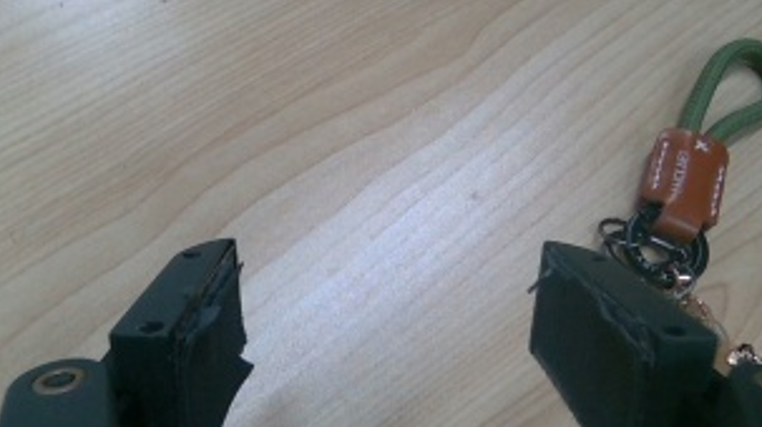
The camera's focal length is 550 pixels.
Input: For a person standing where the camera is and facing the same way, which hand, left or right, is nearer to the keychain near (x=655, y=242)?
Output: Right
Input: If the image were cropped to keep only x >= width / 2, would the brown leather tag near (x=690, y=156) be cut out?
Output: No
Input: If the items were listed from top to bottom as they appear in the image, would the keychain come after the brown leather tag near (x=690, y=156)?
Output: Yes
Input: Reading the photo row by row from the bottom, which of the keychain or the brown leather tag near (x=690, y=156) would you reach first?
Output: The keychain
